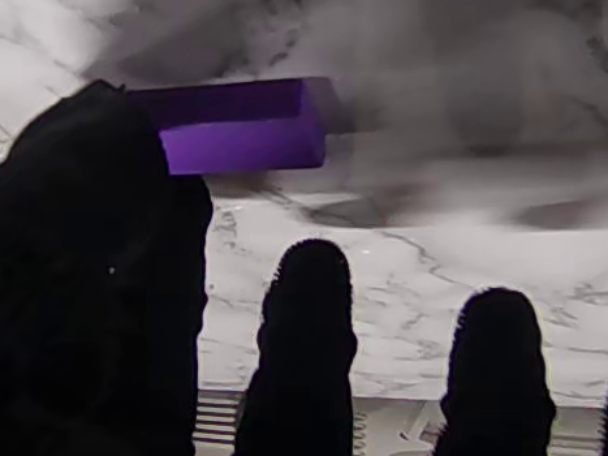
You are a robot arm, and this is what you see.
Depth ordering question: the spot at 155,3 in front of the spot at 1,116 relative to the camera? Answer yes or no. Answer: yes
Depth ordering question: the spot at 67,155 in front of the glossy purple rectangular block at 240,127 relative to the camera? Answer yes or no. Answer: yes
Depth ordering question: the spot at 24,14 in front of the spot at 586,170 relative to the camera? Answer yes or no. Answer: yes
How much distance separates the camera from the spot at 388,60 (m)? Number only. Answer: 0.104
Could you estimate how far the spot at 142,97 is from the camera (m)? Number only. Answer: 0.112
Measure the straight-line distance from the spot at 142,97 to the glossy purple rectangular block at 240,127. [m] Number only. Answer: 0.018
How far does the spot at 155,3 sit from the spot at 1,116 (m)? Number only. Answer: 0.049
